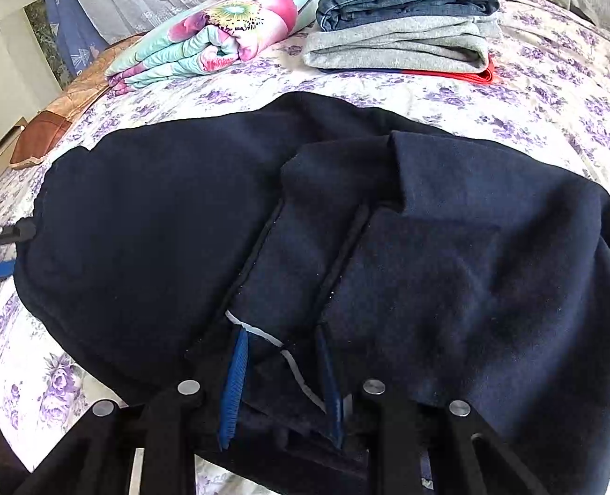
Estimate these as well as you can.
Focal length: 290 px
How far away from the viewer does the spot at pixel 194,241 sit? 16.1 centimeters
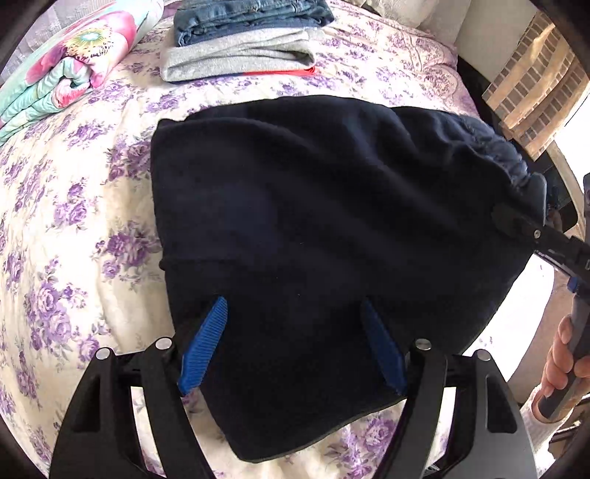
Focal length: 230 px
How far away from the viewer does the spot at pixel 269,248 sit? 12.6 centimeters
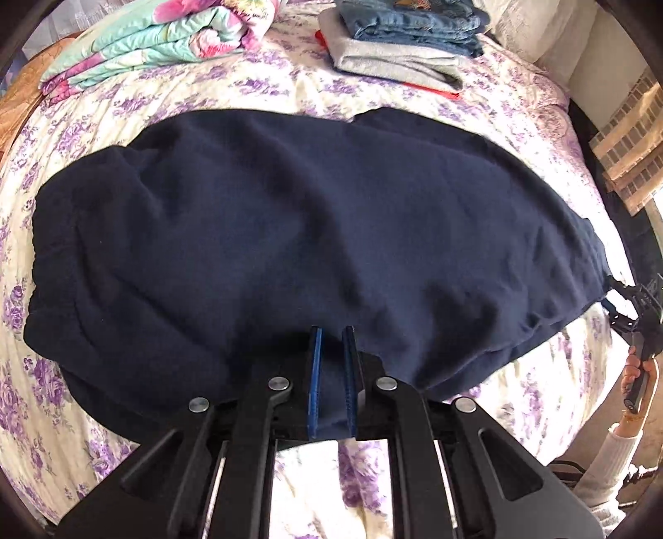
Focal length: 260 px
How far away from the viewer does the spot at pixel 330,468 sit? 10.6 centimeters
